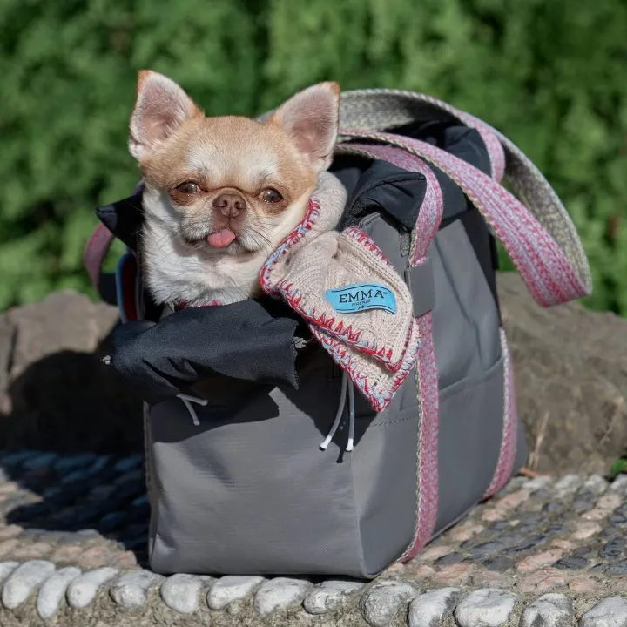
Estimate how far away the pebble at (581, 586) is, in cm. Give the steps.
Edges: (568, 587), (597, 583)
True size ≈ 6.6 cm
Apparent size = √((597 − 568)² + (587 − 583)²) = 29 px
Focal length ≈ 1020 px
Depth = focal length × true size / apparent size = 1020 × 6.6 / 29 = 232.1 cm
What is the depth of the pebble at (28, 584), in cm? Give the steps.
Edges: (48, 561), (4, 606)
True size ≈ 16.3 cm
Apparent size = √((48 − 4)² + (606 − 561)²) = 63 px
Depth = focal length × true size / apparent size = 1020 × 16.3 / 63 = 263.9 cm
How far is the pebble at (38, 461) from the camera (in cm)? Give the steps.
Edges: (24, 460), (56, 460)
True size ≈ 11.6 cm
Apparent size = 56 − 24 = 32 px
Depth = focal length × true size / apparent size = 1020 × 11.6 / 32 = 369.8 cm
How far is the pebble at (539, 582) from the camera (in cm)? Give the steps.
Edges: (518, 586), (566, 576)
True size ≈ 11.4 cm
Apparent size = √((566 − 518)² + (586 − 576)²) = 49 px
Depth = focal length × true size / apparent size = 1020 × 11.4 / 49 = 237.3 cm
